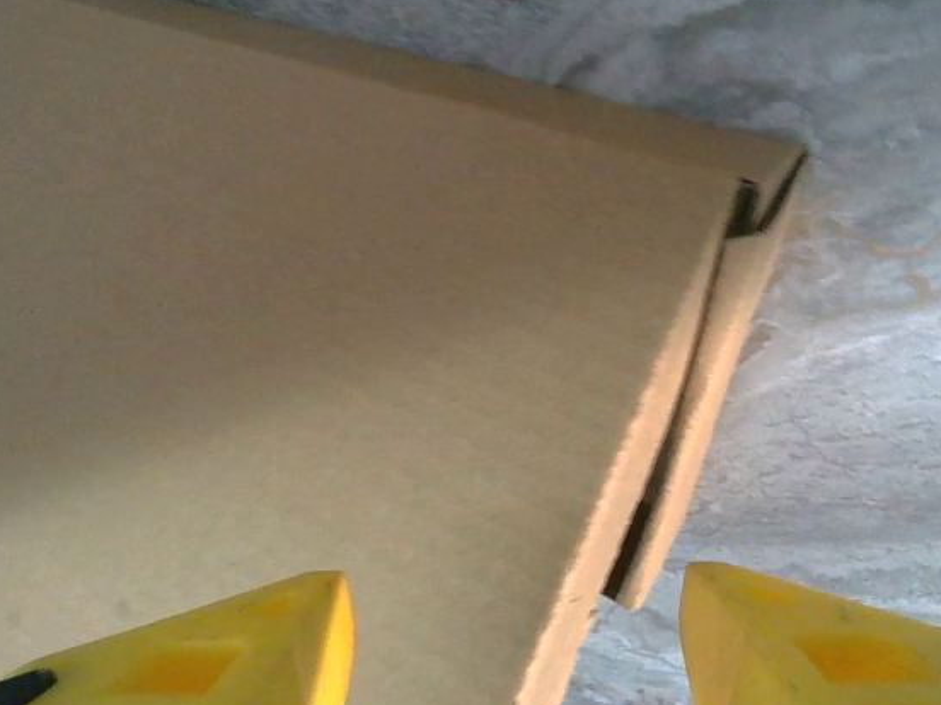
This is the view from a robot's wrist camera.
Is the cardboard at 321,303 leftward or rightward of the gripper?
left

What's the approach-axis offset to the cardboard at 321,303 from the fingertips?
8.0 cm

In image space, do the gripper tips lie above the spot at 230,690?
yes

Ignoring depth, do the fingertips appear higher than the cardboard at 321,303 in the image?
no

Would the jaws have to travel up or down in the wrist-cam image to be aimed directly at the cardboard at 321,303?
up

